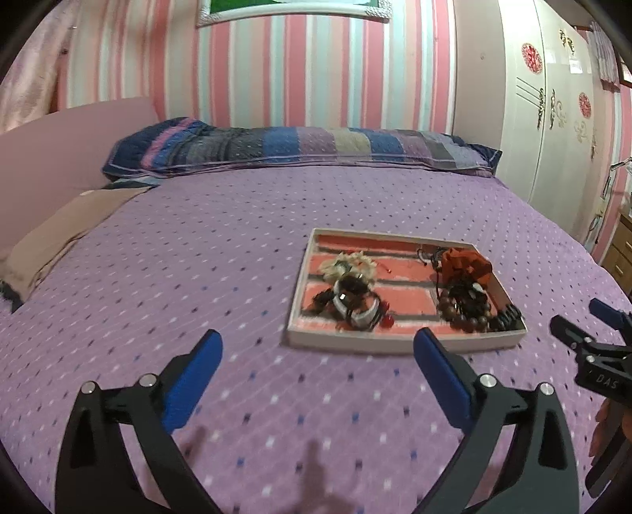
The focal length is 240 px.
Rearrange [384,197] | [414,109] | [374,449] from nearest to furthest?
[374,449] < [384,197] < [414,109]

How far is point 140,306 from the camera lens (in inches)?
12.22

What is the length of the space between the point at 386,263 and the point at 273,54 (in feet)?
5.367

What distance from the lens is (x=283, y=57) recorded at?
1207 millimetres

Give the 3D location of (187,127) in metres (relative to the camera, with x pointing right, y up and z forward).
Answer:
(-0.827, 0.846, 1.235)

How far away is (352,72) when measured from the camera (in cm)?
127.8

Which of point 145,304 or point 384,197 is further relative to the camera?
point 384,197

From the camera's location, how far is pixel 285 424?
0.194 m

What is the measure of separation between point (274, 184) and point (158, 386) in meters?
0.800

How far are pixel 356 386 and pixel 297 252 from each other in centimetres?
26.9

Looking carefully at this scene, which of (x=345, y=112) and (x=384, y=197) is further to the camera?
(x=345, y=112)

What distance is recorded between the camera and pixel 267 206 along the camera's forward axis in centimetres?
62.2

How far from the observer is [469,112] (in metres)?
1.206

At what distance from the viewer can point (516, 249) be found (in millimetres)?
470

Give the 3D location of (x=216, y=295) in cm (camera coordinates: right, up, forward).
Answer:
(-15.1, -5.5, 34.6)

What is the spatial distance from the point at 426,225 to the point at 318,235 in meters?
0.286

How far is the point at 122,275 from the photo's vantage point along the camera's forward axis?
36.9 cm
